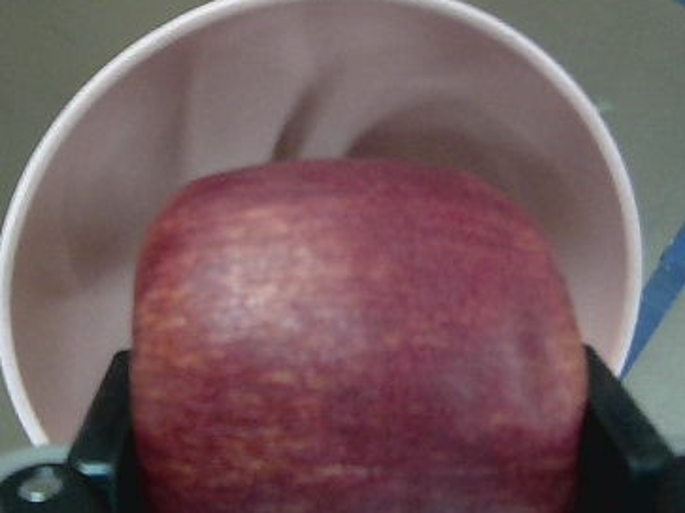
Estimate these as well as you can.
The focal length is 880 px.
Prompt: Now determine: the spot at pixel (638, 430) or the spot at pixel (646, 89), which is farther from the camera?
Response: the spot at pixel (646, 89)

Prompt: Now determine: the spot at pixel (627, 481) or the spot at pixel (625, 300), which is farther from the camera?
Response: the spot at pixel (625, 300)

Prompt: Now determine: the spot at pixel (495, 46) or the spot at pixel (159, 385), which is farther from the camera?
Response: the spot at pixel (495, 46)

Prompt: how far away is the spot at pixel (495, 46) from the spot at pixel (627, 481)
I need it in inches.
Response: about 3.9 inches

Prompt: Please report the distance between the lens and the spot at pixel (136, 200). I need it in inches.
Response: about 7.7 inches

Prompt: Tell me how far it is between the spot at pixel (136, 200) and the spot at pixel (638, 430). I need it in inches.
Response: about 4.6 inches

